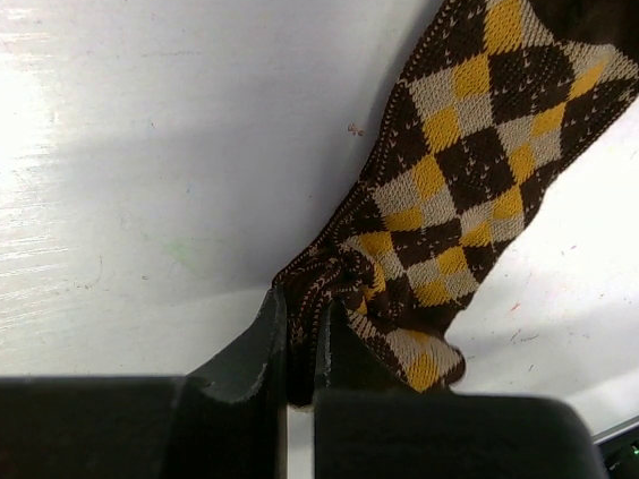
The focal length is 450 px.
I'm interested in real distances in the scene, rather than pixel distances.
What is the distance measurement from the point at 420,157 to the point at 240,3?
6.6 centimetres

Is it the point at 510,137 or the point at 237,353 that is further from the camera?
the point at 510,137

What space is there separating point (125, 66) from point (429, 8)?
79mm

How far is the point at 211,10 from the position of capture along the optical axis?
0.332 ft

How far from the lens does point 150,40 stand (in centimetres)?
10.0

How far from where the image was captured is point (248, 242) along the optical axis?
0.143 metres

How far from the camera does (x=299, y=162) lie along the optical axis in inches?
5.22

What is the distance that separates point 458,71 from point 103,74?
9.1 cm

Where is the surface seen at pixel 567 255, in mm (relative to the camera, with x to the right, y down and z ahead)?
(125, 8, 219)

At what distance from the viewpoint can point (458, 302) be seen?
0.597 ft

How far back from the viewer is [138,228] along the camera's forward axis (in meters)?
0.126

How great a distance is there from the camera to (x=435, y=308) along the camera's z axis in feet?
0.588

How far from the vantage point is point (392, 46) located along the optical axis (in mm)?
122

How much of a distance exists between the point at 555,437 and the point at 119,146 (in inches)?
4.36

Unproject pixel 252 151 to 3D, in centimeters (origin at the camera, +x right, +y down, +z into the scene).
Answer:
(-1.9, -2.5, 12.5)

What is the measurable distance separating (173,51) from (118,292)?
0.241ft

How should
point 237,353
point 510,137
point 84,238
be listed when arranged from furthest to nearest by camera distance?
point 510,137 → point 84,238 → point 237,353

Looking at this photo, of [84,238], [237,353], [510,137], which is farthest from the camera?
[510,137]

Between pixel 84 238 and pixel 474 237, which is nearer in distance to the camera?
pixel 84 238

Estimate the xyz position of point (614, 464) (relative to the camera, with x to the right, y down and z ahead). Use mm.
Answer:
(320, 244, 463)

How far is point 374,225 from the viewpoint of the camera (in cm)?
14.8

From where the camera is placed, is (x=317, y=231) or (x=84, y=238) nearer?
(x=84, y=238)

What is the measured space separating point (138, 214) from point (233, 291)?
44mm
